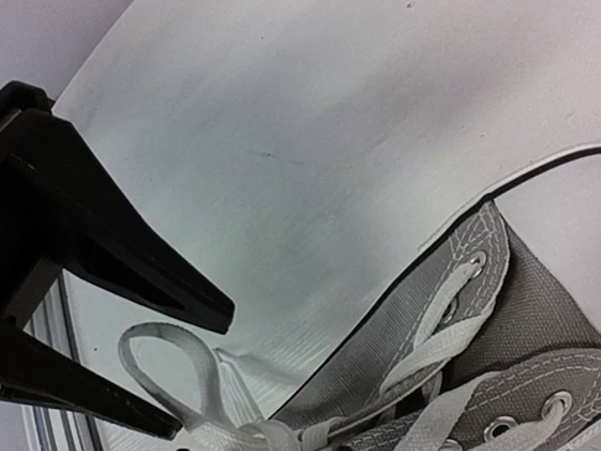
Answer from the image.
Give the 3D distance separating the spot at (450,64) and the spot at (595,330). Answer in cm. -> About 14.3 centimeters
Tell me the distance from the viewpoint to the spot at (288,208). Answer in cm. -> About 21.7 centimeters
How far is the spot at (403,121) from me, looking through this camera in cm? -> About 19.6 centimeters
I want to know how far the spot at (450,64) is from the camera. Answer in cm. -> About 19.0 centimeters
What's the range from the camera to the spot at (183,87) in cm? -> About 30.7 centimeters
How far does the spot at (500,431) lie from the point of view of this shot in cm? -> About 9.5 centimeters
